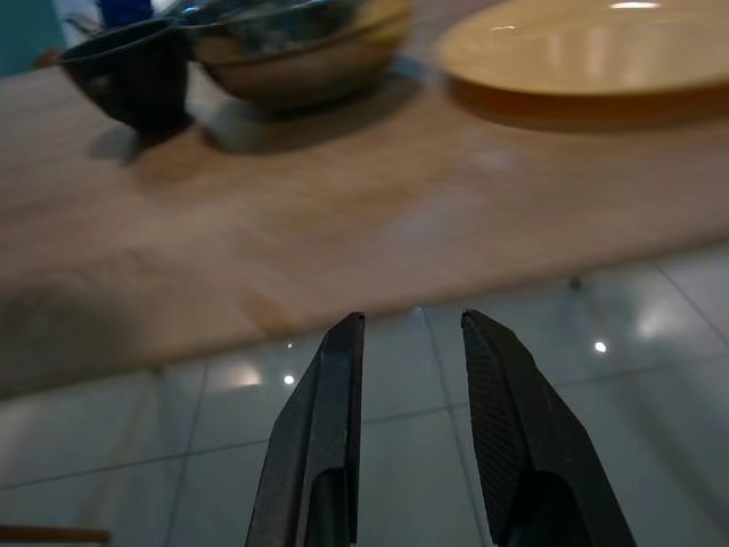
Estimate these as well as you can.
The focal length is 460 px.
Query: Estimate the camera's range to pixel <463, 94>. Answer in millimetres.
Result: Its depth is about 283 mm.
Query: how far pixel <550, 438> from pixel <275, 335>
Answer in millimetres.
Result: 117 mm
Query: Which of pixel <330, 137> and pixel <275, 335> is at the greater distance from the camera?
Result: Pixel <330, 137>.
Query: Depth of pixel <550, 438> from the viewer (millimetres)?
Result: That's 69 mm.
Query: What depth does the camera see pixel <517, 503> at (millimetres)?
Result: Approximately 69 mm.
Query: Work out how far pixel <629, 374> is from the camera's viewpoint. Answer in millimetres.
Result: Somewhere near 876 mm.
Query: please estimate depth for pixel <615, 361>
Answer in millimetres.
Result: 897 mm from the camera.
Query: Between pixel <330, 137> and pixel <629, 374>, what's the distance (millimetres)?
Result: Somewhere around 845 mm.
